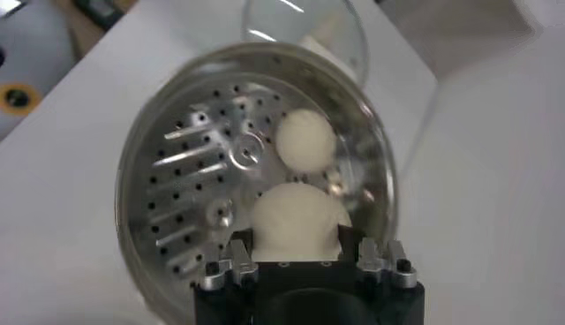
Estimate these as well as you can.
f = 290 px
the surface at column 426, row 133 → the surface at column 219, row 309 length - 69 cm.
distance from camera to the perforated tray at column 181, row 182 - 30 cm.
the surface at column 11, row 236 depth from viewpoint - 35 cm.
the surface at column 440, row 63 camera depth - 81 cm.
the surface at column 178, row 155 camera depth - 30 cm.
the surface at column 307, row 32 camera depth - 58 cm.
